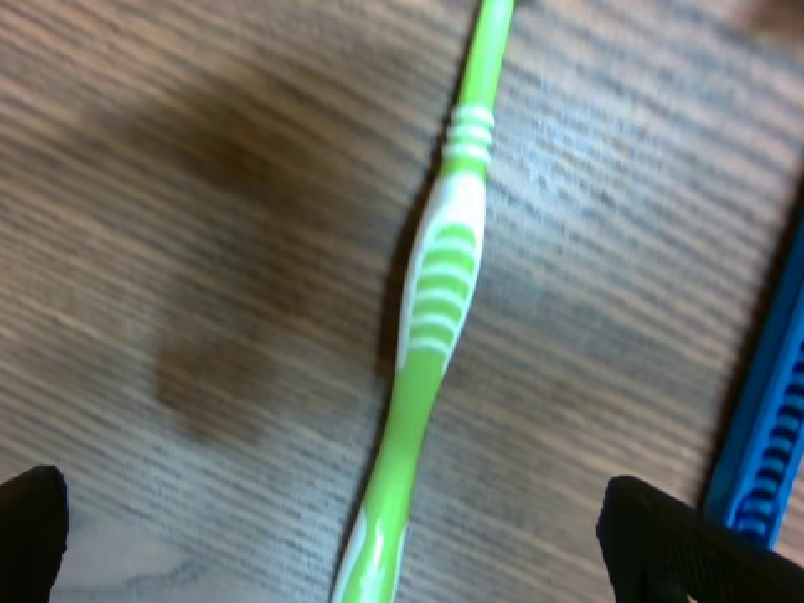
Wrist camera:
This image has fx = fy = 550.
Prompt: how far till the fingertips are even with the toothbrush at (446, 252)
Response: 2.6cm

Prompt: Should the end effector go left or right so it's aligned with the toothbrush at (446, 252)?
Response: right

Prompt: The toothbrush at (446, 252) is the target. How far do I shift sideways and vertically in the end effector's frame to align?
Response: 2.1cm to the right / 3.6cm up

